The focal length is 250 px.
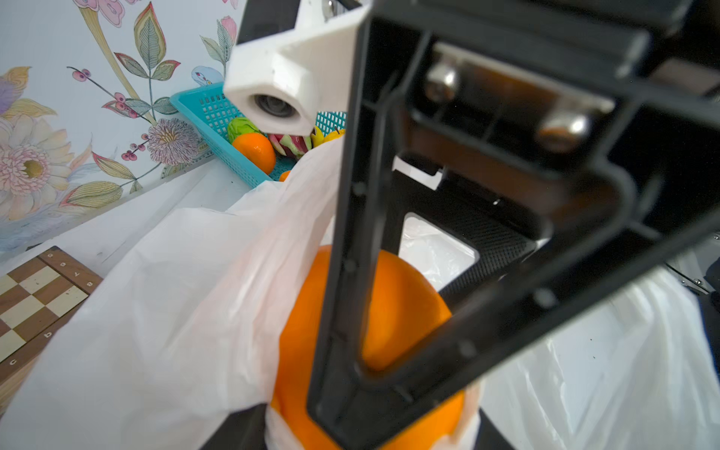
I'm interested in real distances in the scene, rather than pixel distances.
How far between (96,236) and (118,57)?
9.84 inches

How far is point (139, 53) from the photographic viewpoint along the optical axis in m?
0.396

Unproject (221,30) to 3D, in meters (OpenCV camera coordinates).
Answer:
(-0.256, -0.333, 0.478)

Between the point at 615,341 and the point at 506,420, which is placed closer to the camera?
the point at 506,420

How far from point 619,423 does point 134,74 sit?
0.752m

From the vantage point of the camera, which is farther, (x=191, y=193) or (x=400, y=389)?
(x=191, y=193)

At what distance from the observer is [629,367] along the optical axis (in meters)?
0.288

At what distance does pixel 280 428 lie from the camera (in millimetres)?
61

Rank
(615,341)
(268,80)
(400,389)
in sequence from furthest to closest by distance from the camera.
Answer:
(615,341)
(268,80)
(400,389)

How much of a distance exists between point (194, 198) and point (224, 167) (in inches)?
3.47

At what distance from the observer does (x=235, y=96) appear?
86 millimetres

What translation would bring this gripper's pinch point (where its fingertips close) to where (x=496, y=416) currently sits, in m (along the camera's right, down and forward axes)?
(0.139, 0.131, 0.154)

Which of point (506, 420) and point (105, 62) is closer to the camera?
point (506, 420)

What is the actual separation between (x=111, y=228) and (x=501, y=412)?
0.545 m

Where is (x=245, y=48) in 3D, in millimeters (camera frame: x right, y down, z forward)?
(-38, -54, 86)

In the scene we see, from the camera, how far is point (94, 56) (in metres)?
0.358

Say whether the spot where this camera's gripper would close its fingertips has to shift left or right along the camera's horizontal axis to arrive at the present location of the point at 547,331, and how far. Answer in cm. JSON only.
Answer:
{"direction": "right", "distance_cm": 3.3}

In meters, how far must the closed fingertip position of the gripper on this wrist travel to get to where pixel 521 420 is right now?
0.260

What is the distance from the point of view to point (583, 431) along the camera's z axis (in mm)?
245

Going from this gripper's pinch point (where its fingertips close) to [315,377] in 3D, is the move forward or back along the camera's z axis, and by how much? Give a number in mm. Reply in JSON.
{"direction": "back", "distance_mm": 40}

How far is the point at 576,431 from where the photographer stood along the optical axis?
0.244m

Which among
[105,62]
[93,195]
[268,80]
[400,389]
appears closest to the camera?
[400,389]

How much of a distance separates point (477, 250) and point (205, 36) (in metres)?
0.580

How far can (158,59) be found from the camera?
41.8 cm

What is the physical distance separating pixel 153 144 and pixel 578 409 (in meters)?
0.698

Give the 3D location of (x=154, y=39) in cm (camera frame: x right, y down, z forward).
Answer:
(-32.4, -26.8, 40.3)

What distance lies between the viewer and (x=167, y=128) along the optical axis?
1.528 ft
